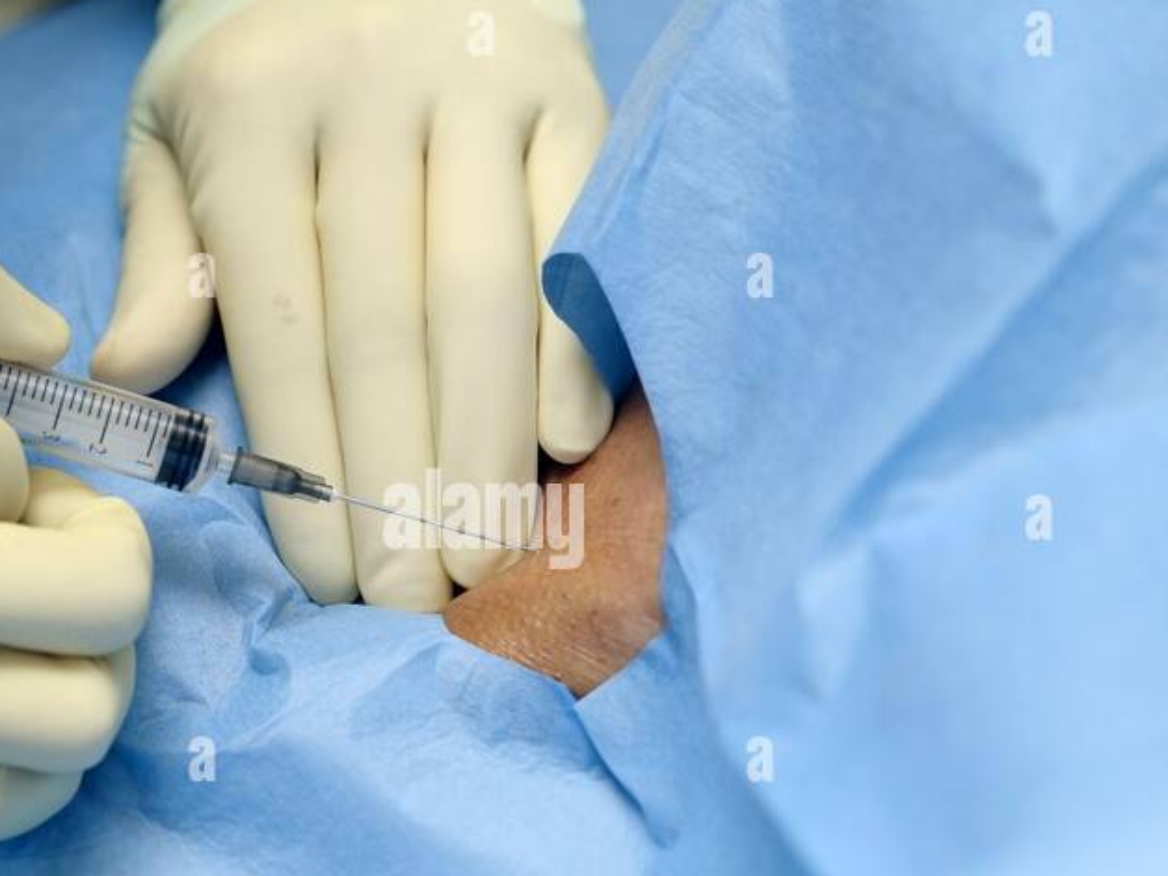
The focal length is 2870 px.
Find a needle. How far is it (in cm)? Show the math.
Position in the image: (434, 523)
Opposite edges: (335, 495), (540, 547)
Span in the image = sqrt((540 - 335)^2 + (547 - 495)^2) = 211 px
Physical span ≈ 4.1 cm
Depth = focal length * physical span / span in the image = 2870 * 4.1 / 211 = 55.8 cm
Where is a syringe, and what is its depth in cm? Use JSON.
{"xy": [121, 430], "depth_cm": 55.3}
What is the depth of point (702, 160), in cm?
53.5
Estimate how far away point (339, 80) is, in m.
0.577
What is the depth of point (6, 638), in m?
0.511
